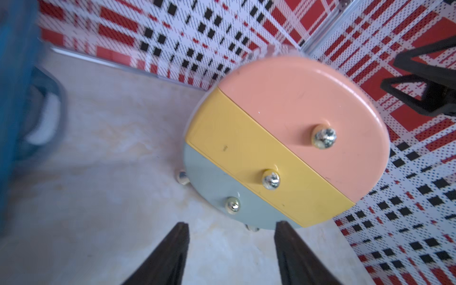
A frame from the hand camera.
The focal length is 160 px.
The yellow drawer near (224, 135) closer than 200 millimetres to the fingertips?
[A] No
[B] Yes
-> B
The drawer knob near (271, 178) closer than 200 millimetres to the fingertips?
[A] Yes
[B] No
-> A
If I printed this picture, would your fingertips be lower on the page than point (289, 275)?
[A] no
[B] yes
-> A
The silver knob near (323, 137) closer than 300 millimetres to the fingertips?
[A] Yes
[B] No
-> A
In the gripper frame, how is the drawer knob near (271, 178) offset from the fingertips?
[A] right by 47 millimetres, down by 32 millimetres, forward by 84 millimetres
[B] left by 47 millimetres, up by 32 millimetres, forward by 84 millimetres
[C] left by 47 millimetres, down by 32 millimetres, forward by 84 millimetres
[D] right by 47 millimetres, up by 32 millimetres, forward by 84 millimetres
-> A
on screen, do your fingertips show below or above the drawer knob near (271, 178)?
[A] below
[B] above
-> A
